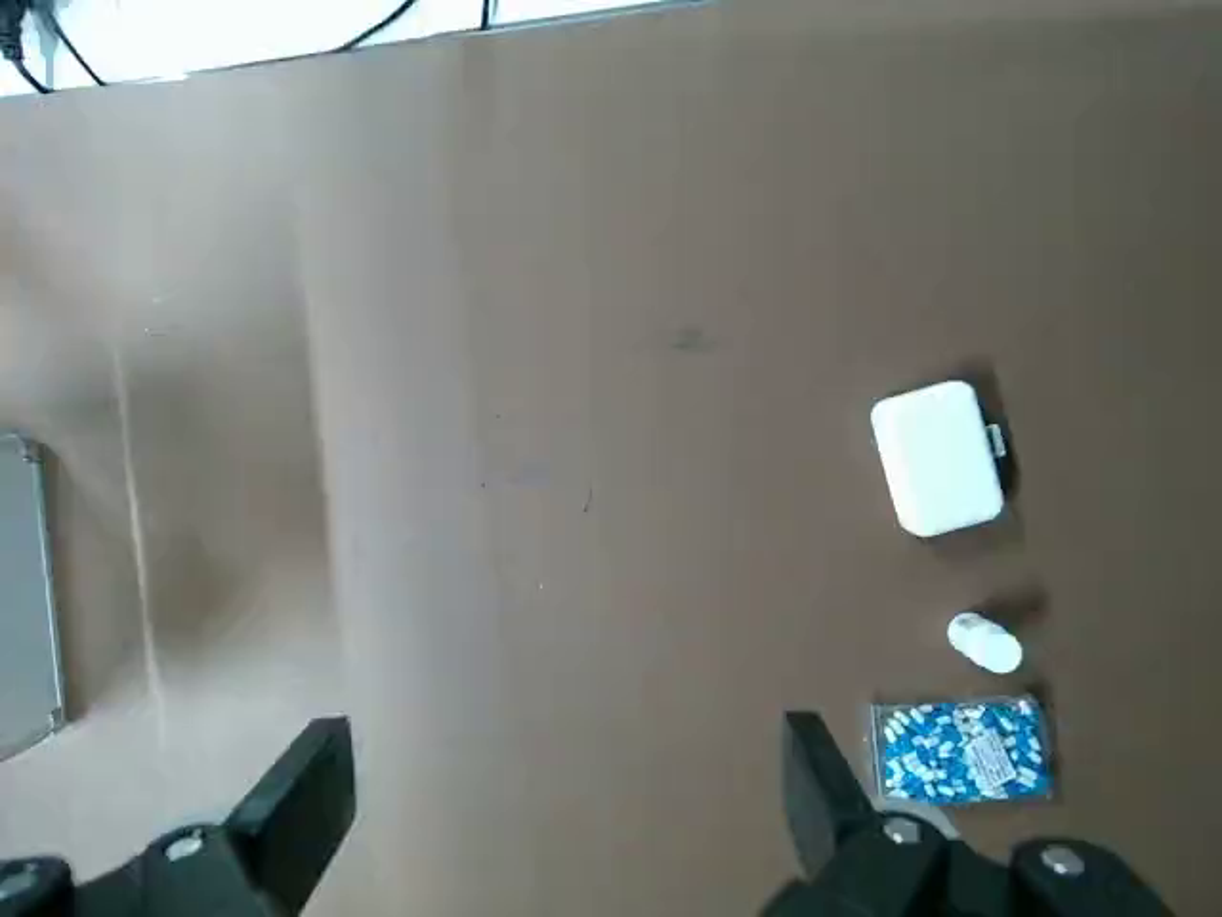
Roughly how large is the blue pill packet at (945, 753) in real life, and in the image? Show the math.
True size ≈ 13.5 cm
Endpoints: (876, 758), (1049, 746)
Size in the image = √((1049 - 876)² + (758 - 746)²) = 173 px
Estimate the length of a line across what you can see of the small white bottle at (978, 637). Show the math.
True size ≈ 6.1 cm
Endpoints: (951, 620), (1018, 664)
Size in the image = √((1018 - 951)² + (664 - 620)²) = 80 px
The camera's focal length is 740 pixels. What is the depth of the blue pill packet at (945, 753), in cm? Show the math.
Distance from the camera = focal length × true size / size in the image = 740 × 13.5 / 173 = 57.7 cm
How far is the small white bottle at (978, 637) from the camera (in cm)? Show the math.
Distance from the camera = focal length × true size / size in the image = 740 × 6.1 / 80 = 56.4 cm
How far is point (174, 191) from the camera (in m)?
0.598
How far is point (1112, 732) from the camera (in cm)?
58.1
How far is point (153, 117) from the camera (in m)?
0.597
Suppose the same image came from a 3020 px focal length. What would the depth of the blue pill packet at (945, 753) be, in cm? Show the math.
Distance from the camera = focal length × true size / size in the image = 3020 × 13.5 / 173 = 235.7 cm
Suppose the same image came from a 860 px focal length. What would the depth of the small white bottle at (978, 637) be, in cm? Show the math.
Distance from the camera = focal length × true size / size in the image = 860 × 6.1 / 80 = 65.6 cm
